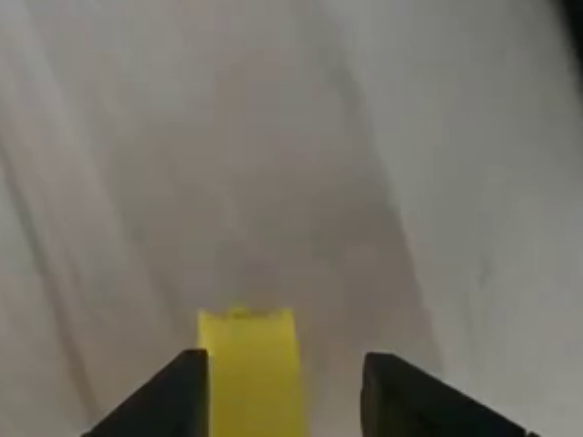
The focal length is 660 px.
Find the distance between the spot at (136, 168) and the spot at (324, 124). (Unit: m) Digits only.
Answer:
0.037
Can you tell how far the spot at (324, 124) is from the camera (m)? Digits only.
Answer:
0.128
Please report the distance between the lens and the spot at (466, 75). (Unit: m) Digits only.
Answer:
0.133
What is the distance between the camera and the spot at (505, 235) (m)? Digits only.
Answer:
0.135
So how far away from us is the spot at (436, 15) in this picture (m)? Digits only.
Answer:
0.132
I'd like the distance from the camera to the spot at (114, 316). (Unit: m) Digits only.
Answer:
0.122
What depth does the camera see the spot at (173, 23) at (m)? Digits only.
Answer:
0.123
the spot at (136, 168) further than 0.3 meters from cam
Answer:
No.
